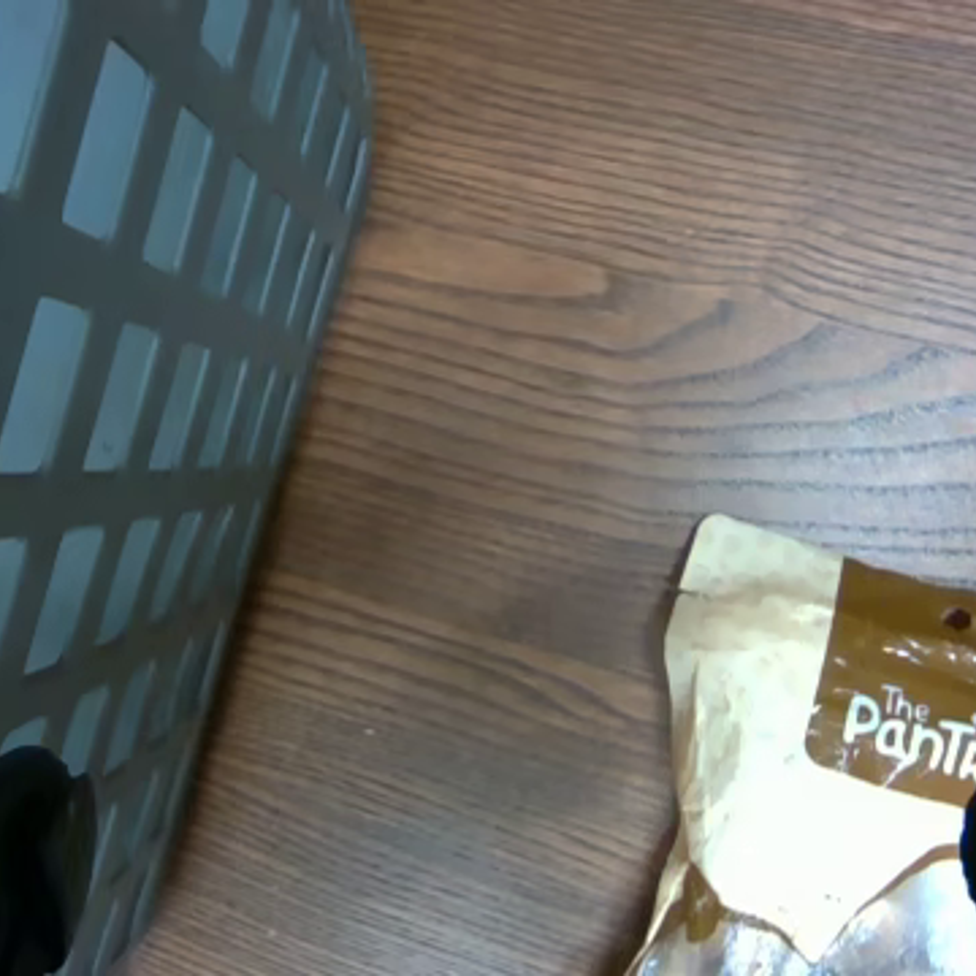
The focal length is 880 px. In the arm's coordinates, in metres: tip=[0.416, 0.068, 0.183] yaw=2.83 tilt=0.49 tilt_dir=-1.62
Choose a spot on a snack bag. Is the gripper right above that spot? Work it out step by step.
Snack bag: at (931, 711)
Spot straight below the gripper: (578, 608)
Offset right in the picture ≈ 0.097 m
Offset up in the picture ≈ -0.022 m
Picture right, in the arm's axes = (cos(yaw), sin(yaw)) = (cos(2.83), sin(2.83)) = (-0.952, 0.307)
Picture up, in the arm's axes = (-sin(yaw), cos(yaw)) = (-0.307, -0.952)
Move = offset right × picture right + offset up × picture up = 0.097 × (-0.952, 0.307) + (-0.022) × (-0.307, -0.952) = (-0.086, 0.051) m
Goal = tip + move = (0.416, 0.068) + (-0.086, 0.051) = (0.330, 0.119) m
Length of the move = √((-0.086)² + 0.051²) = 0.100 m
Lined up (within 0.02 m)? 0.100 ≥ 0.02, so no
